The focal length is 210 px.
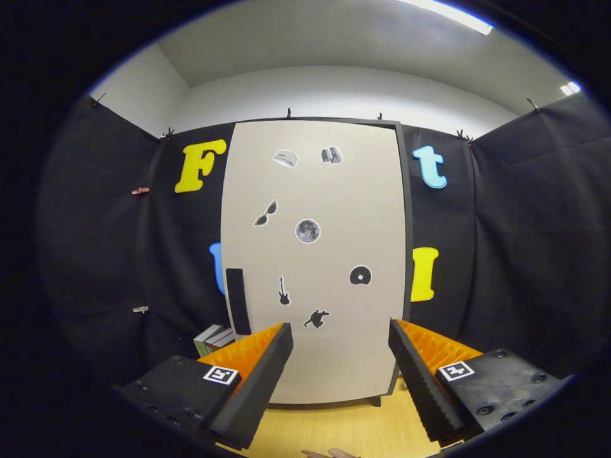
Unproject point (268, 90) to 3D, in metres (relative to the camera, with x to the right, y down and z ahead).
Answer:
(-0.241, -0.860, 0.887)

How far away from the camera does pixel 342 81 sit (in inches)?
34.50

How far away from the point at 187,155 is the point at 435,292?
54.04 inches

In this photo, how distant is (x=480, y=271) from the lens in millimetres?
730

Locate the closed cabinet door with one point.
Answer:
[316,254]

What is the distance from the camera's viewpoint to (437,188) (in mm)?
804

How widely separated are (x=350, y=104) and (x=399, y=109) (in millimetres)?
264

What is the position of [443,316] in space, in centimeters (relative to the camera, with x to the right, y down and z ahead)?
(66.5, 49.9, 77.6)

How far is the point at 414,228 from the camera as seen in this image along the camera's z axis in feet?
2.654

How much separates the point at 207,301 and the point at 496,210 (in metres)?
1.408

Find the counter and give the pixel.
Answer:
(335, 429)

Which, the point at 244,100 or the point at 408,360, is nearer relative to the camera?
the point at 408,360

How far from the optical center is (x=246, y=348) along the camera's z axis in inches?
3.96

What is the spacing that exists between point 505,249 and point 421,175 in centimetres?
57.2

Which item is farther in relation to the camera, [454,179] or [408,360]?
[454,179]

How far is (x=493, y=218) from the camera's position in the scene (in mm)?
687

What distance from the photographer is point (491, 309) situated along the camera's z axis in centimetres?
62.6

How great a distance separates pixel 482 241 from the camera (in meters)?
0.750

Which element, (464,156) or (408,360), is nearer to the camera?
(408,360)
